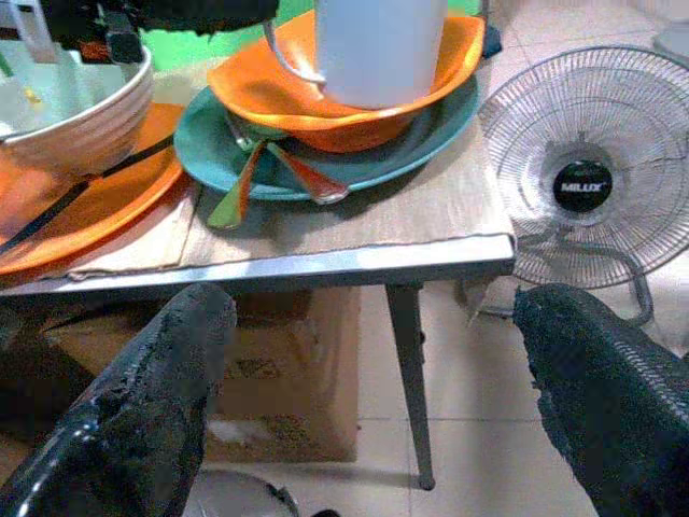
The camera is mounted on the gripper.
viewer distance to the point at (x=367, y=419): 0.86 m
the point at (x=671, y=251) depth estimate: 0.75 m
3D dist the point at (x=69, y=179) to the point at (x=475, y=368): 0.77 m
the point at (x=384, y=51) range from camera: 0.27 m
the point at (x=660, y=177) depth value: 0.71 m
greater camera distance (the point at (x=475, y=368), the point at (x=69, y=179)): The point at (x=475, y=368)
